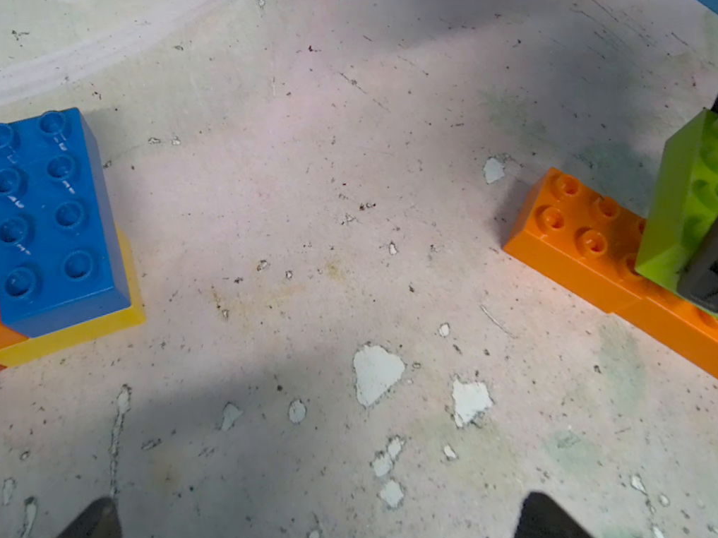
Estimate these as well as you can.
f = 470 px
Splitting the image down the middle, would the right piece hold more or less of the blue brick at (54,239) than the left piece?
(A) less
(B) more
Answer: A
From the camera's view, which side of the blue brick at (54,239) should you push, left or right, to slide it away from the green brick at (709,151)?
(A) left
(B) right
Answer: B
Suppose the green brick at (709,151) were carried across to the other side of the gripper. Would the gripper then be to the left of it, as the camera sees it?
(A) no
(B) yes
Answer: A
